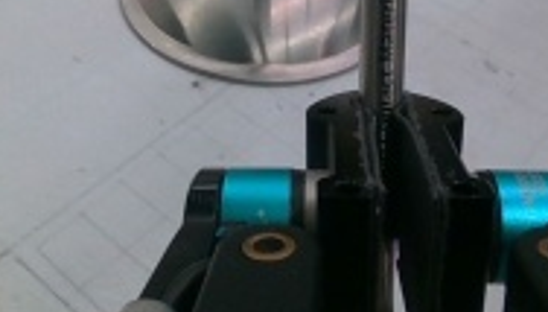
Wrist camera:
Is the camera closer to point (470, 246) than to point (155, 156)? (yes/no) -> yes
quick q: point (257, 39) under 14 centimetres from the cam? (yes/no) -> no
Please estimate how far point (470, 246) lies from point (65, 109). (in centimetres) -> Around 22.9 centimetres.
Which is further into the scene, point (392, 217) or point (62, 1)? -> Farther: point (62, 1)
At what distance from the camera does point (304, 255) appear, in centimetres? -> 6.8 centimetres, roughly.
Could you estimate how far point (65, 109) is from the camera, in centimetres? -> Around 27.5 centimetres.
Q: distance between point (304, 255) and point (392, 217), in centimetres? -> Looks like 3.3 centimetres.
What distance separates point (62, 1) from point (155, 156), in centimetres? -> roughly 11.4 centimetres
